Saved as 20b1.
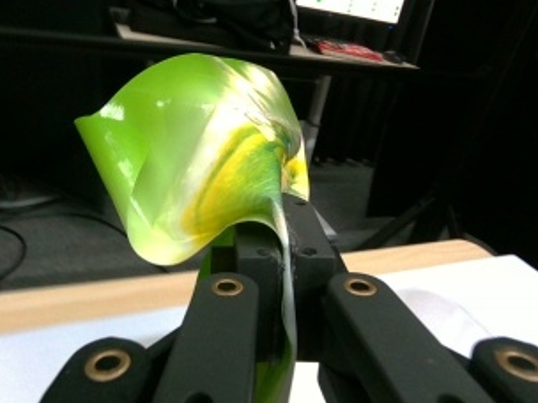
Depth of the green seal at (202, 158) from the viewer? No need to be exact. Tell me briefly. I'd estimate 10 cm.
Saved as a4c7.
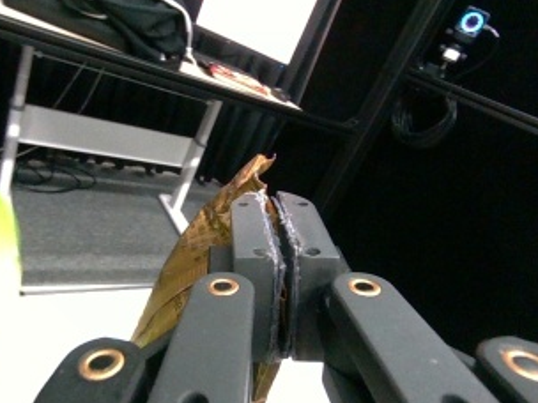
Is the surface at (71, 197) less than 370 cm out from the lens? Yes.
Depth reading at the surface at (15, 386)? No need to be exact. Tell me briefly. Its depth is about 26 cm.
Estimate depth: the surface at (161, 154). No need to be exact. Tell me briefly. About 169 cm from the camera.
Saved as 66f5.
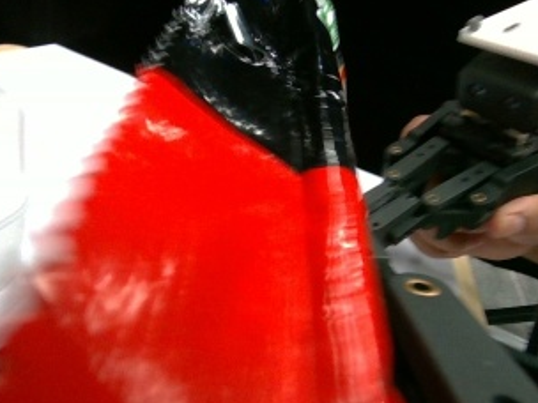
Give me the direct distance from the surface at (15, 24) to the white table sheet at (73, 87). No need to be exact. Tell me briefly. That's roughly 115 cm.
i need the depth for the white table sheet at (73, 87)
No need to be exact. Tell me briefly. Maybe 38 cm.
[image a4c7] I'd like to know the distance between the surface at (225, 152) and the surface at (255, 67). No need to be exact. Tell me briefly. roughly 63 cm
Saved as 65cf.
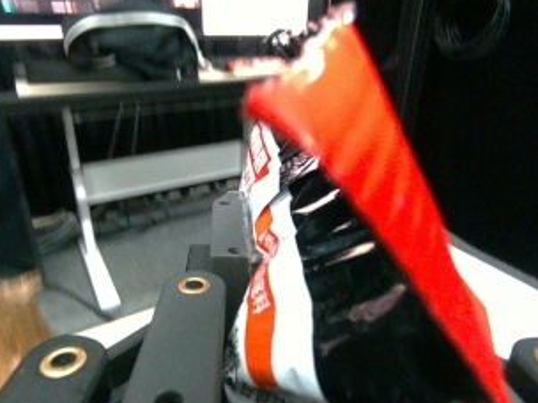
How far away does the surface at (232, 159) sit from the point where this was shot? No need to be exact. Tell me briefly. Somewhere near 176 cm.
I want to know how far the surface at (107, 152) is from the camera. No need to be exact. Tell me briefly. I'd estimate 160 cm.
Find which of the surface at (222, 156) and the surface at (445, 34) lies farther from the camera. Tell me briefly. I'd go with the surface at (222, 156).
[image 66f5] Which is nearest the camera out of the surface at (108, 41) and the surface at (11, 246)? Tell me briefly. The closer one is the surface at (11, 246).
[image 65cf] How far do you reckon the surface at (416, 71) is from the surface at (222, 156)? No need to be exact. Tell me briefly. Best guess: 84 cm.
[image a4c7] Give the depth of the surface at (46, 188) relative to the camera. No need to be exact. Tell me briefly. Roughly 157 cm.
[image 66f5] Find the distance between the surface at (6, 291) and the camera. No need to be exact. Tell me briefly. The surface at (6, 291) sits about 18 cm away.
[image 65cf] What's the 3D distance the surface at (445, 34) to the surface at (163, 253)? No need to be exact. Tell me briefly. Roughly 130 cm in a straight line.
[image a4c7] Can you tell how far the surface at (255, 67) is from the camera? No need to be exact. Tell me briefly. It's about 176 cm away.
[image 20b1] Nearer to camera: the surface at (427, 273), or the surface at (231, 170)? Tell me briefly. The surface at (231, 170) is the nearer one.
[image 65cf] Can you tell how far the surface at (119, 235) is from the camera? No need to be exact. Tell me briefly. It's about 169 cm away.
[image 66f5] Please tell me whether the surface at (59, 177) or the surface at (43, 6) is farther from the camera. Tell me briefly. The surface at (43, 6) lies farther out.
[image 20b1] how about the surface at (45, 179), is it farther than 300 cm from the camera No.
